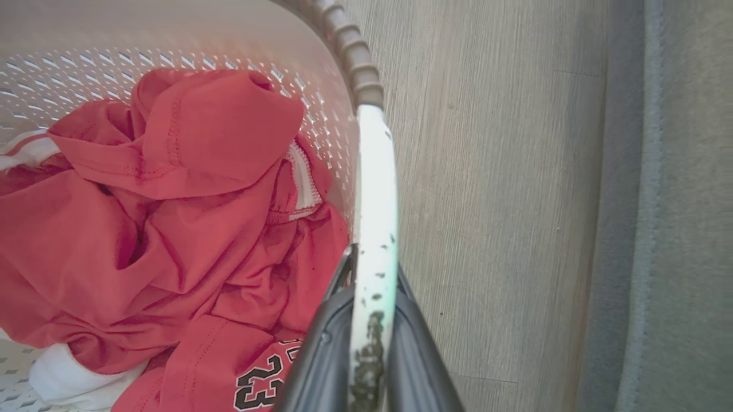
Depth-wise, of the surface at x=243, y=203 and the surface at x=584, y=117, the nearer is the surface at x=243, y=203.
In camera coordinates, the surface at x=665, y=348 has a depth of 132 millimetres.
Relative to the camera, the surface at x=519, y=112 sits at a depth of 268 millimetres.
